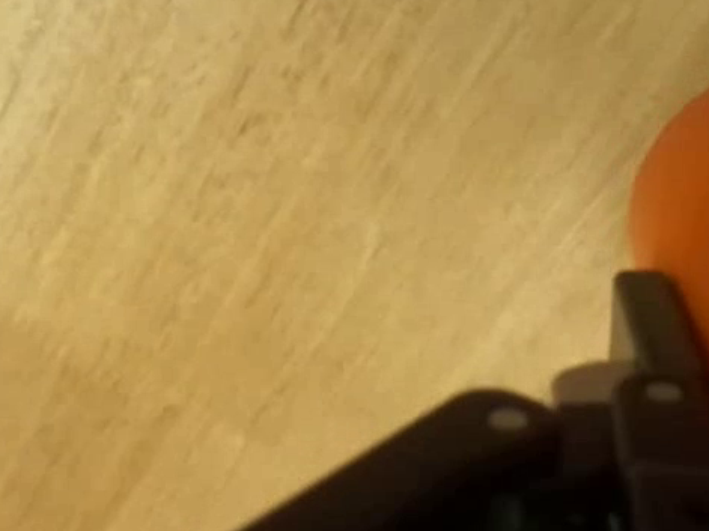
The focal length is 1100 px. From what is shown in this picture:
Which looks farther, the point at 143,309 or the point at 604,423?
the point at 143,309

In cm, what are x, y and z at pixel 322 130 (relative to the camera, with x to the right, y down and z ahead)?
(-0.6, -2.8, 22.8)

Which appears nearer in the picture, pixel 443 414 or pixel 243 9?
pixel 443 414

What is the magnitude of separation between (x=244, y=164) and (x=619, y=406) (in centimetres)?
12.9

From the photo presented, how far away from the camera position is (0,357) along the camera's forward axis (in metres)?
0.269

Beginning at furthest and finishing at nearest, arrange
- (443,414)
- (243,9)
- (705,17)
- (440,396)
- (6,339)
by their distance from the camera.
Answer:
(6,339) → (440,396) → (243,9) → (705,17) → (443,414)

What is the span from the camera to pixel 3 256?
25.8cm

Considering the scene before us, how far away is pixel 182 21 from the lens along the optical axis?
22.7 cm

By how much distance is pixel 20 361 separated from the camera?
0.268 meters

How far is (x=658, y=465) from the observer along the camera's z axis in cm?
10.5

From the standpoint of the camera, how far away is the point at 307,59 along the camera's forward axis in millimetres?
224

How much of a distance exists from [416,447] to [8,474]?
0.191 m

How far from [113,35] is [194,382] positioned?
80 mm

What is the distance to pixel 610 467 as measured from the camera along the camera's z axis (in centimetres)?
11.9

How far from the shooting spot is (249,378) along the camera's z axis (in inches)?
10.06

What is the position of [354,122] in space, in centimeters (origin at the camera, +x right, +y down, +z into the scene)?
(0.0, -2.9, 22.6)

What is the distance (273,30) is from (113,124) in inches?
1.64

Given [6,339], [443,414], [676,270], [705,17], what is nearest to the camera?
[443,414]

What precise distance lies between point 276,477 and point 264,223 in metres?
0.064

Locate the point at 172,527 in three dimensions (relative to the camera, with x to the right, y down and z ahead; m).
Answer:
(-0.043, 0.063, 0.277)

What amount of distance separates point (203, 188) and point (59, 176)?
3.3 cm

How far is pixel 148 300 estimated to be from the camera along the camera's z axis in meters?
0.254

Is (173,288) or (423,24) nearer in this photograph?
(423,24)
